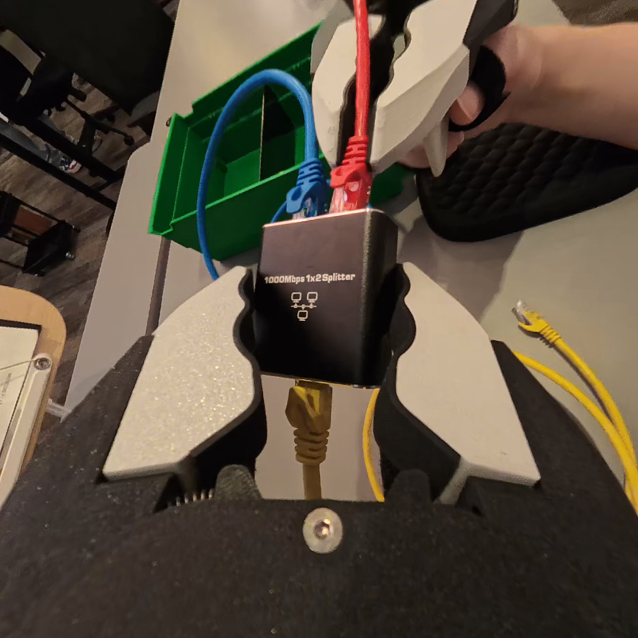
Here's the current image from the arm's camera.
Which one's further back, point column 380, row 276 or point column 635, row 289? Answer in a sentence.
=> That's point column 635, row 289.
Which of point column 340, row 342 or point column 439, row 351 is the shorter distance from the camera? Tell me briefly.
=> Point column 439, row 351, I think.
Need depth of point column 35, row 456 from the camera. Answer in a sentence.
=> I'd say 2.6 in.
